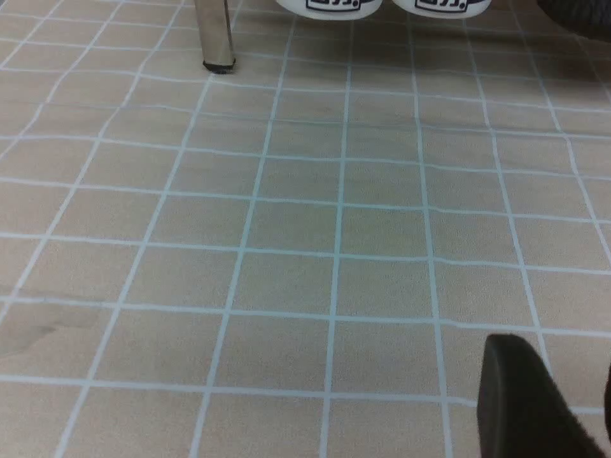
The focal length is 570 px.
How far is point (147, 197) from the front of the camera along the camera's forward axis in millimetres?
321

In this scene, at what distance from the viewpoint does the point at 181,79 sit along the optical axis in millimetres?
409

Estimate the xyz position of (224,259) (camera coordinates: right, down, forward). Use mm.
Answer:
(-40, 15, 288)

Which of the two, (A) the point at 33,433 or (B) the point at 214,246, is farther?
(B) the point at 214,246

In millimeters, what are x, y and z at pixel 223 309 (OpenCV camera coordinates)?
(-37, 37, 266)

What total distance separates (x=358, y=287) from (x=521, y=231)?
3.93 inches

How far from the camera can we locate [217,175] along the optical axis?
0.335m

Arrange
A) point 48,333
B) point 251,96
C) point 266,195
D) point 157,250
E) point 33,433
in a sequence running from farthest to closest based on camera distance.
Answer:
point 251,96
point 266,195
point 157,250
point 48,333
point 33,433

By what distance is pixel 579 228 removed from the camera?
0.307 metres

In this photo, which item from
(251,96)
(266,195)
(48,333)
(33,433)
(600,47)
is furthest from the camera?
(600,47)

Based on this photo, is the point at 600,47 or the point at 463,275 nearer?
the point at 463,275

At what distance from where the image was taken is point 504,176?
33.7 centimetres

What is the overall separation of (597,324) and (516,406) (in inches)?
7.96

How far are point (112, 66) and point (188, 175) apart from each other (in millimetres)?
138

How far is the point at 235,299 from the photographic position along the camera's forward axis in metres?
0.270

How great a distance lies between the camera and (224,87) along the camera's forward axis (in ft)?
1.324

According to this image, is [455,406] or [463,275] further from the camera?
[463,275]

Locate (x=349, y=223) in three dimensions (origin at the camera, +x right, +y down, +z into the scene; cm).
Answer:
(2.3, -0.3, 30.8)

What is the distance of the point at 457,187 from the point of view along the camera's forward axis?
13.00 inches

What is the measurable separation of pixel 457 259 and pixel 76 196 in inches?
8.10

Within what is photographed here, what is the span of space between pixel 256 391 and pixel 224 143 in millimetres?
173

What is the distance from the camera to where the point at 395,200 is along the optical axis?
1.055 ft

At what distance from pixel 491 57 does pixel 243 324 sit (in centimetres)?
30.6
